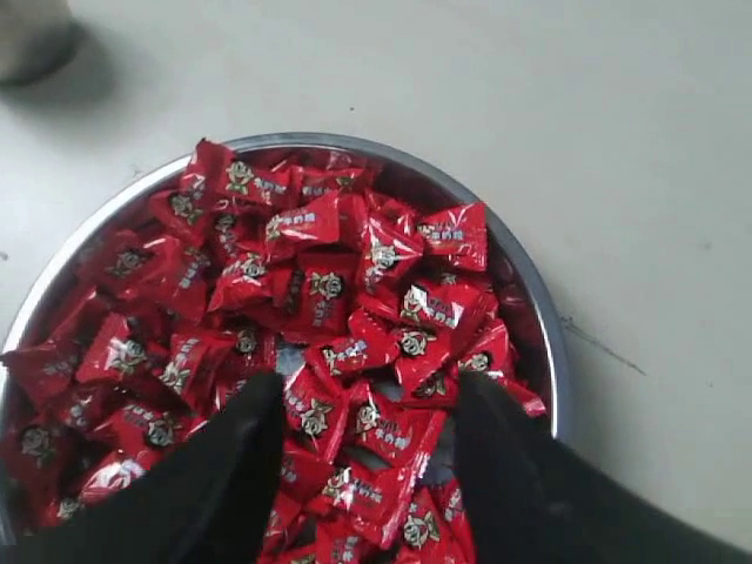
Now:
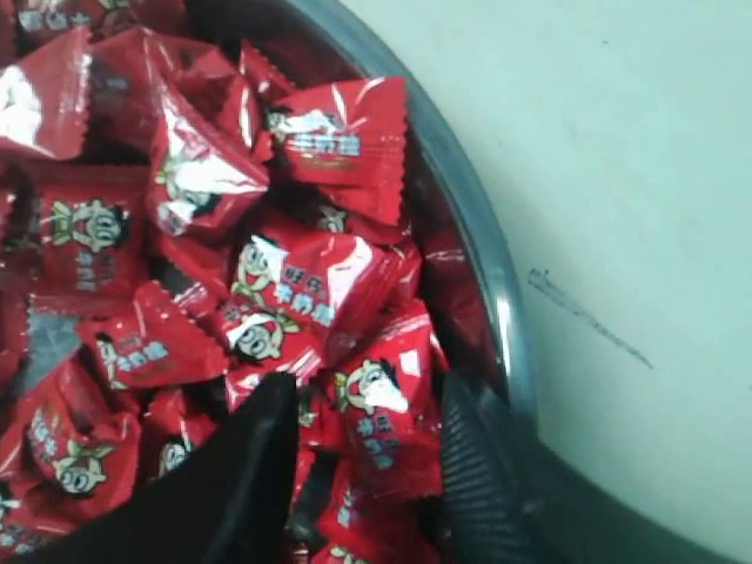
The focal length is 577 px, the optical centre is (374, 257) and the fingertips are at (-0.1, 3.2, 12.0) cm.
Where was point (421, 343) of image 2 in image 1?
[503, 341]
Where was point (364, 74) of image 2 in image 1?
[463, 204]
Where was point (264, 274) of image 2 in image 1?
[419, 303]
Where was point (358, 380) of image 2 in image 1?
[470, 364]
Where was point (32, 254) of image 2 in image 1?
[289, 307]
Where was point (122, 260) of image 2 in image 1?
[338, 306]
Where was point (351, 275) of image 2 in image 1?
[464, 302]
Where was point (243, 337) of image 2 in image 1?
[405, 343]
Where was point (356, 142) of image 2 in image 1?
[462, 234]
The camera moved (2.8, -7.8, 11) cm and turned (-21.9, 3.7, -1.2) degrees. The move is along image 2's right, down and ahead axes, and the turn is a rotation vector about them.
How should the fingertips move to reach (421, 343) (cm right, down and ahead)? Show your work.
Match in image 1: (503, 341)
Lens distortion: small
With the camera's turn undone = (503, 341) rotated by (21.9, -3.7, 1.2) degrees = (466, 120)
Shift in y = 120 − 343 = -223 px
Pixels from centre = 120 − 257 = -137 px
Depth = (focal length × move down − pixels from centre × move ahead) / shift = (577 × (-7.8) − (-137) × 11) / (-223) = (-4500.6 − (-1507)) / (-223) = -2993.6 / (-223) = 13.4 cm
Right of the camera = (x − centre x) × depth / focal length = (421 − 374) × 13.4 / 577 = 1.1 cm
Down from the camera = (y − centre y) × depth / focal length = (343 − 257) × 13.4 / 577 = 2.0 cm
From the fingertips = (right, down, depth) − fingertips = (1.1, 2.0, 13.4) − (-0.1, 3.2, 12.0) = (1.2, -1.2, 1.4) cm
Would the fingertips close on that exact spot? no
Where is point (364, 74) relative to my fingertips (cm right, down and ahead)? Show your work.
Match in image 1: (463, 204)
Lens distortion: small
With the camera's turn undone = (463, 204) rotated by (21.9, -3.7, 1.2) degrees = (437, -36)
Shift in y = -36 − 74 = -110 px
Pixels from centre = -36 − 257 = -293 px
Depth = (focal length × move down − pixels from centre × move ahead) / shift = (577 × (-7.8) − (-293) × 11) / (-110) = (-4500.6 − (-3223)) / (-110) = -1277.6 / (-110) = 11.6 cm
Right of the camera = (x − centre x) × depth / focal length = (364 − 374) × 11.6 / 577 = -0.2 cm
Down from the camera = (y − centre y) × depth / focal length = (74 − 257) × 11.6 / 577 = -3.7 cm
From the fingertips = (right, down, depth) − fingertips = (-0.2, -3.7, 11.6) − (-0.1, 3.2, 12.0) = (-0.1, -6.9, -0.4) cm
Would the fingertips close on that exact spot? no
